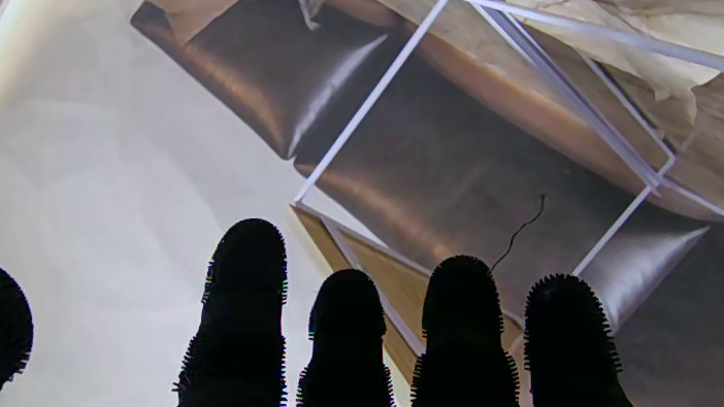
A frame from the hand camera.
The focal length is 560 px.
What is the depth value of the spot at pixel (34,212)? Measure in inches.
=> around 32.8 in
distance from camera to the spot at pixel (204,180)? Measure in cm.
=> around 70.9 cm
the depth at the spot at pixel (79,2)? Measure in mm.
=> around 894 mm
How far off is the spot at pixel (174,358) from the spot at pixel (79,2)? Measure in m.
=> around 0.604 m
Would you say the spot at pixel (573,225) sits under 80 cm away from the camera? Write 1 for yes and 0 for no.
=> 1
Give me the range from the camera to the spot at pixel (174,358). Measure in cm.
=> around 66.9 cm
